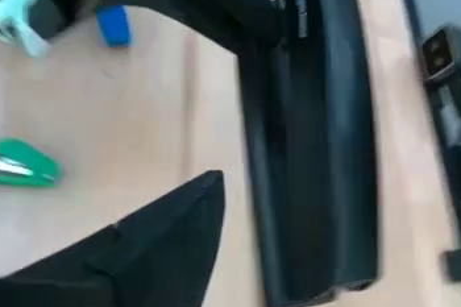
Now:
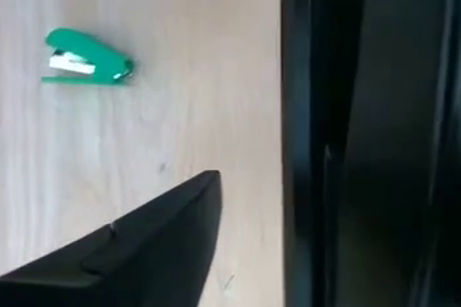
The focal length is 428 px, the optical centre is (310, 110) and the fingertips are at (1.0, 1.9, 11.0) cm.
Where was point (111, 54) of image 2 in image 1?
[47, 161]
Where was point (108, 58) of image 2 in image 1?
[45, 164]
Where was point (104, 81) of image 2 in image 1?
[37, 183]
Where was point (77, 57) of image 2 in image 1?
[17, 162]
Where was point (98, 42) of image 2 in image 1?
[37, 151]
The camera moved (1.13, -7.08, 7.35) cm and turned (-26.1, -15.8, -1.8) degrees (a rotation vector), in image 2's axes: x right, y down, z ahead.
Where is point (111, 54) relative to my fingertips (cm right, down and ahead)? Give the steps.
Same point in image 1: (47, 161)
Lens distortion: small
With the camera's turn undone = (47, 161) rotated by (26.1, 15.8, 1.8) degrees = (183, -41)
Shift in y = -41 - 54 = -95 px
Pixels from centre = -41 - 110 = -151 px
Depth = (focal length × move down - pixels from centre × move ahead) / shift = (428 × (-7.08) - (-151) × 7.35) / (-95) = (-3030.24 - (-1109.85)) / (-95) = -1920.39 / (-95) = 20.2 cm
Right of the camera = (x - centre x) × depth / focal length = (111 - 310) × 20.2 / 428 = -9.4 cm
Down from the camera = (y - centre y) × depth / focal length = (54 - 110) × 20.2 / 428 = -2.6 cm
From the fingertips = (right, down, depth) - fingertips = (-9.4, -2.6, 20.2) - (1.0, 1.9, 11.0) = (-10.4, -4.5, 9.2) cm
Between the fingers? no
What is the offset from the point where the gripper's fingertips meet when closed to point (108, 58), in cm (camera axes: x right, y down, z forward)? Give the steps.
Same point in image 1: (45, 164)
Lens distortion: small
With the camera's turn undone = (45, 164) rotated by (26.1, 15.8, 1.8) degrees = (182, -39)
Shift in y = -39 - 58 = -97 px
Pixels from centre = -39 - 110 = -149 px
Depth = (focal length × move down - pixels from centre × move ahead) / shift = (428 × (-7.08) - (-149) × 7.35) / (-97) = (-3030.24 - (-1095.15)) / (-97) = -1935.09 / (-97) = 19.9 cm
Right of the camera = (x - centre x) × depth / focal length = (108 - 310) × 19.9 / 428 = -9.4 cm
Down from the camera = (y - centre y) × depth / focal length = (58 - 110) × 19.9 / 428 = -2.4 cm
From the fingertips = (right, down, depth) - fingertips = (-9.4, -2.4, 19.9) - (1.0, 1.9, 11.0) = (-10.4, -4.3, 8.9) cm
Between the fingers? no
